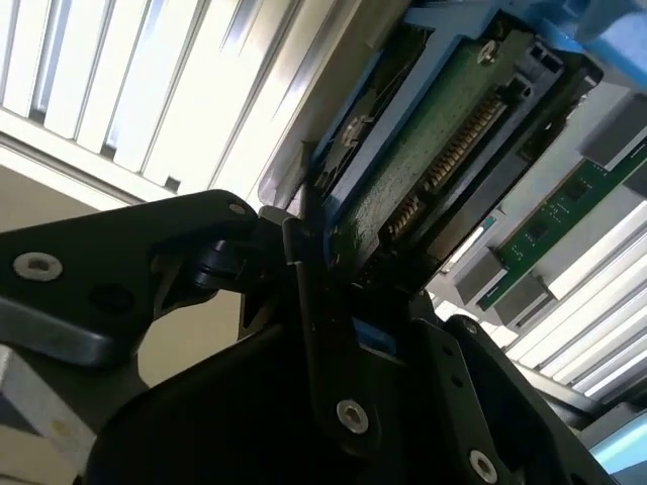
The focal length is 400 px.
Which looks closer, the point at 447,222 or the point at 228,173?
the point at 447,222

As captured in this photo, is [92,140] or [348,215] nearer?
[348,215]

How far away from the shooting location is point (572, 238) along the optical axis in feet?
0.843

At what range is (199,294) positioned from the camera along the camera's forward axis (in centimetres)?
10.8

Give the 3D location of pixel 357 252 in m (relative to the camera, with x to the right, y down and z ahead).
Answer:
(0.010, 0.003, 0.118)

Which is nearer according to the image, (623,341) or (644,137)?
(644,137)

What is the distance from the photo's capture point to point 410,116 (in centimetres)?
11.6

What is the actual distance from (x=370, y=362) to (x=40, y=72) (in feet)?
0.813

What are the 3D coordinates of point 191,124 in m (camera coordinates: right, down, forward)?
(-0.077, -0.068, 0.236)

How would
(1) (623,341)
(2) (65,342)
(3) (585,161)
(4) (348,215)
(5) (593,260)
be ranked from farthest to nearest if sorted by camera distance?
(1) (623,341) > (5) (593,260) > (3) (585,161) > (4) (348,215) > (2) (65,342)

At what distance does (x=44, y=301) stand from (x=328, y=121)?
0.171 metres

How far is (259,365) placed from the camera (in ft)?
0.255

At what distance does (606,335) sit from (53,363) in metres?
0.365

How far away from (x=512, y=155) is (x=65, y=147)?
0.258 meters

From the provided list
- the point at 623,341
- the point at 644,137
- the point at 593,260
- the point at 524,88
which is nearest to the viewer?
the point at 524,88

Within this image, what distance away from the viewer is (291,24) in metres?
0.204

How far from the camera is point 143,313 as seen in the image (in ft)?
0.230

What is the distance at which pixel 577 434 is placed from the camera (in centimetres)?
34.9

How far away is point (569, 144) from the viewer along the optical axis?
0.223m

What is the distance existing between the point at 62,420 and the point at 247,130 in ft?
0.654

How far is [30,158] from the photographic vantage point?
0.252 meters

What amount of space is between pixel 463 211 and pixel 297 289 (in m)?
0.047

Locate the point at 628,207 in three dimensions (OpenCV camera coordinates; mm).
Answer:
(190, -20, 245)
